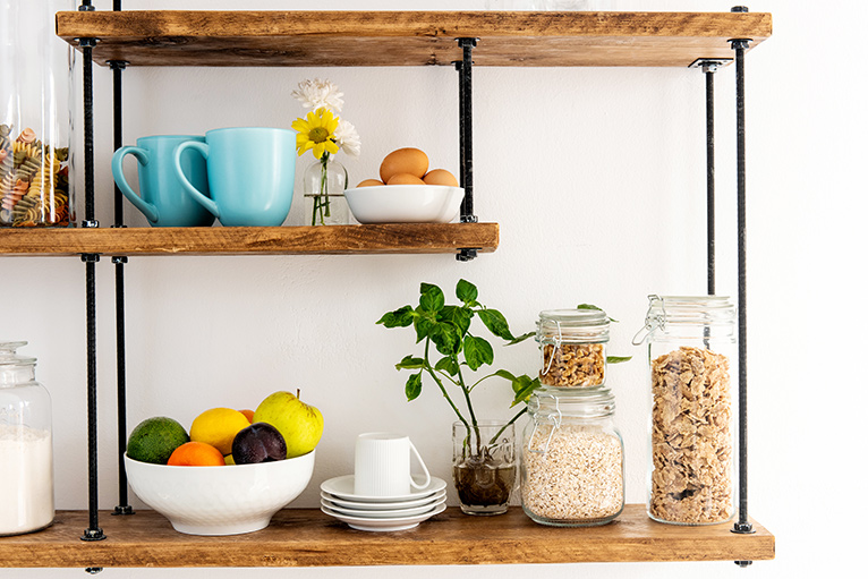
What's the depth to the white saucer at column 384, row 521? 1.32 m
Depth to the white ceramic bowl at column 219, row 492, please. 1.29 m
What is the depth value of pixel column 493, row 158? 1.48 m
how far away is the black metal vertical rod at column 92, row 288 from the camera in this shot 1.32 m
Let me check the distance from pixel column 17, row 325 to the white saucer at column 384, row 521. 0.51 m
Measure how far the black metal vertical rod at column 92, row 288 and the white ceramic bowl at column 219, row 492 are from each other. 0.26 m
